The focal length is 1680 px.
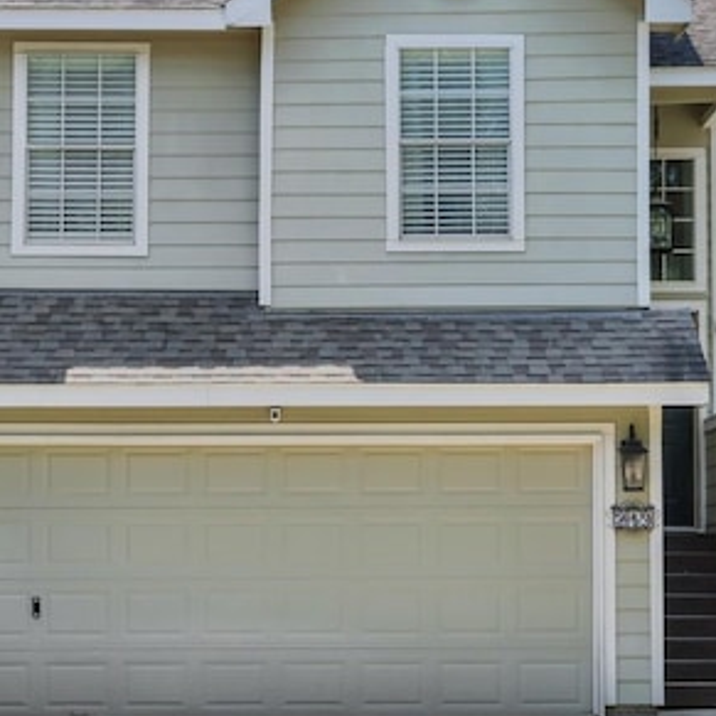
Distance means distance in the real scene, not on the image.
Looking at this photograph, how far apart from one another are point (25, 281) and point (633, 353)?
4625 millimetres

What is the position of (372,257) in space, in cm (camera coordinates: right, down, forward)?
(11, -76, 1286)

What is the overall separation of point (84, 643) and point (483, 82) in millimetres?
5216

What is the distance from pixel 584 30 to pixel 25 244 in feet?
15.0

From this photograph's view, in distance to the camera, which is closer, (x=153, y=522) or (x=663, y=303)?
(x=153, y=522)

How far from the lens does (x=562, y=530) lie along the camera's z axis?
12510mm

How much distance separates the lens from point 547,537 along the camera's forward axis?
12.5 meters

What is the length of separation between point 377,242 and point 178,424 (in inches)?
81.4

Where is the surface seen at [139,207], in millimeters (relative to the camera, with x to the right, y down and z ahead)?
(-1689, -1151, 13022)

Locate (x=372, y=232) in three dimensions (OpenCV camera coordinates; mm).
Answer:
(109, -946, 12869)

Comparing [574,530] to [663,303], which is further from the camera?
[663,303]

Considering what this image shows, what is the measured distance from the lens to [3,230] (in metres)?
13.0

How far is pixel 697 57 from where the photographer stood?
13857 mm

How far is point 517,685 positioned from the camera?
12412 millimetres

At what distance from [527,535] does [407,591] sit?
0.99m

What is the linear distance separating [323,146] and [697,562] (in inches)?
183

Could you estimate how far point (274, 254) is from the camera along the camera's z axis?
12843mm

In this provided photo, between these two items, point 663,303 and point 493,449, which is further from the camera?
point 663,303

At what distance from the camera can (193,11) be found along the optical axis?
42.2 feet

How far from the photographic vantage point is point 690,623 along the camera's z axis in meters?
13.3

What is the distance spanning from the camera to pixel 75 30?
12.9 meters
